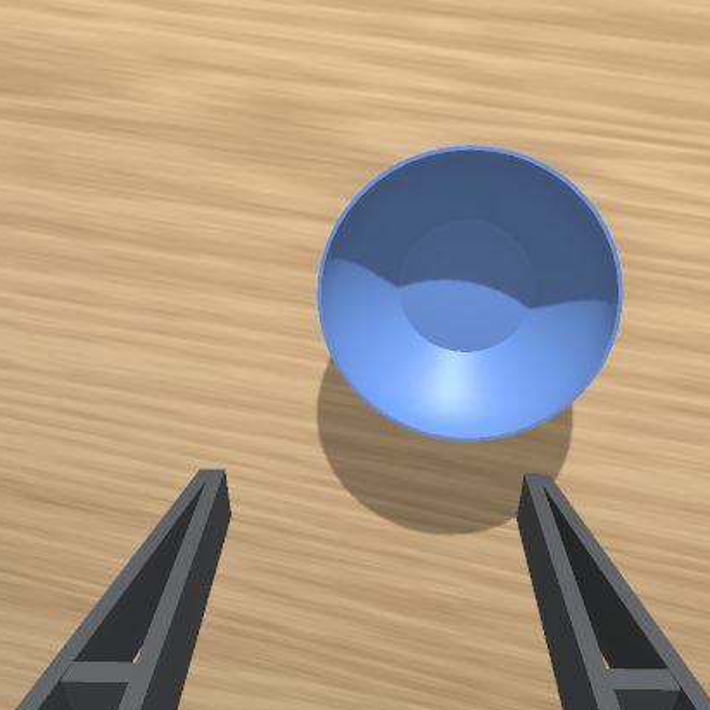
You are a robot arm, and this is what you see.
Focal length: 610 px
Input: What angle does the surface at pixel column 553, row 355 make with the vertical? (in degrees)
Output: 46
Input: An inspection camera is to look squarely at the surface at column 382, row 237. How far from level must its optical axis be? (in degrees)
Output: 49
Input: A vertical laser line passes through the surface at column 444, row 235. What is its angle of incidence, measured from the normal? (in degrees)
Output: 0
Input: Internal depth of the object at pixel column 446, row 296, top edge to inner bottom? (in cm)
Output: 3.3
